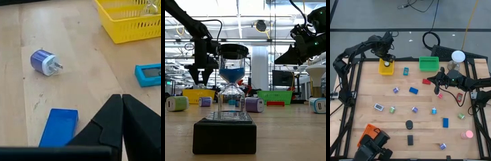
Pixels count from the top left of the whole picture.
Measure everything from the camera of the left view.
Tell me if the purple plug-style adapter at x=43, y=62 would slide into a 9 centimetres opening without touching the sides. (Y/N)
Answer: Y
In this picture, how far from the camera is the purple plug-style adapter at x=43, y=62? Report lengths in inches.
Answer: Somewhere near 13.0 inches.
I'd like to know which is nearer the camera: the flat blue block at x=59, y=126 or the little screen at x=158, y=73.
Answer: Looks like the flat blue block.
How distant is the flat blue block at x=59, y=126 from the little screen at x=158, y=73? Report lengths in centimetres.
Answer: Close to 16.9 centimetres.
